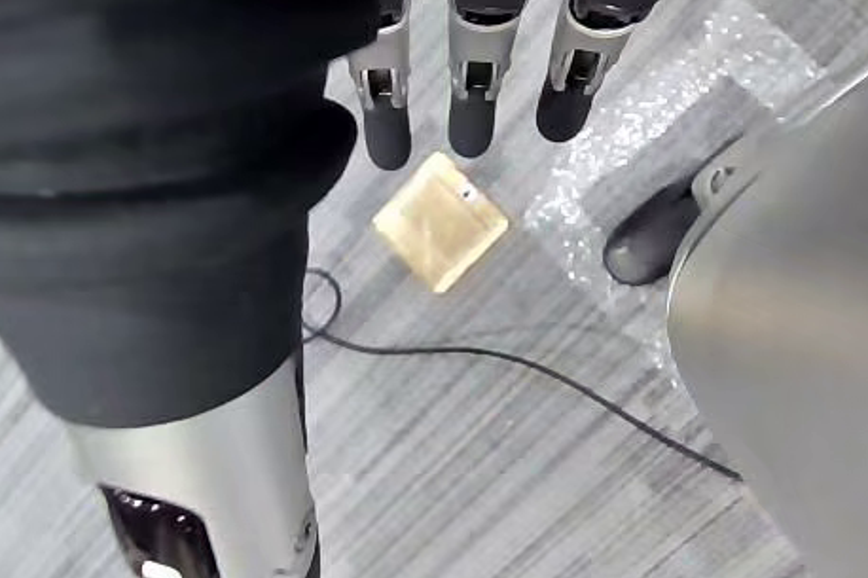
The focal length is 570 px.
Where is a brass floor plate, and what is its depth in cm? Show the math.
Pixel: (442, 226)
Edges: (401, 260), (475, 186)
Span in pixels = √((475 - 401)² + (260 - 186)²) = 105 px
True span ≈ 11.3 cm
Depth = focal length × true span / span in pixels = 570 × 11.3 / 105 = 61.3 cm
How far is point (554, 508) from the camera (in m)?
0.60
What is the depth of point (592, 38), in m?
0.14
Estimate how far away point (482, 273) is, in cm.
60.4
